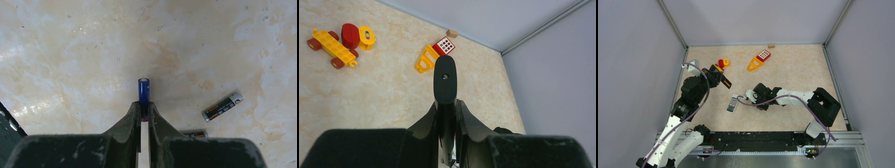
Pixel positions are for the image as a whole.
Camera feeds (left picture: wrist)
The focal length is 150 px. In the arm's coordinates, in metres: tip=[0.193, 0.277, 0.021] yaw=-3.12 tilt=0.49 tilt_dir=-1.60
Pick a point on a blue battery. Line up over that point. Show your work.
Blue battery: pixel (143, 90)
Going straight down, the gripper lands at: (144, 101)
Error right in the picture ~ -0.001 m
Error up in the picture ~ 0.019 m
Picture right, in the arm's axes = (cos(yaw), sin(yaw)) = (cos(-3.12), sin(-3.12)) = (-1.000, -0.022)
Picture up, in the arm's axes = (-sin(yaw), cos(yaw)) = (0.022, -1.000)
Move = error right * picture right + error up * picture up = -0.001 * (-1.000, -0.022) + 0.019 * (0.022, -1.000) = (0.001, -0.019) m
New position = tip + move = (0.193, 0.277) + (0.001, -0.019) = (0.194, 0.258) m
Length of the move = sqrt(0.001**2 + (-0.019)**2) = 0.019 m
Lined up before moving (within 0.02 m)? 0.019 < 0.02, so yes
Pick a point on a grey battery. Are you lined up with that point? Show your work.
Grey battery: pixel (222, 107)
Going straight down, the gripper lands at: (144, 101)
Error right in the picture ~ 0.078 m
Error up in the picture ~ -0.002 m
Picture right, in the arm's axes = (cos(yaw), sin(yaw)) = (cos(-3.12), sin(-3.12)) = (-1.000, -0.022)
Picture up, in the arm's axes = (-sin(yaw), cos(yaw)) = (0.022, -1.000)
Move = error right * picture right + error up * picture up = 0.078 * (-1.000, -0.022) + (-0.002) * (0.022, -1.000) = (-0.078, 0.000) m
New position = tip + move = (0.193, 0.277) + (-0.078, 0.000) = (0.115, 0.277) m
Length of the move = sqrt((-0.078)**2 + 0.000**2) = 0.078 m
Lined up (within 0.02 m)? 0.078 >= 0.02, so no
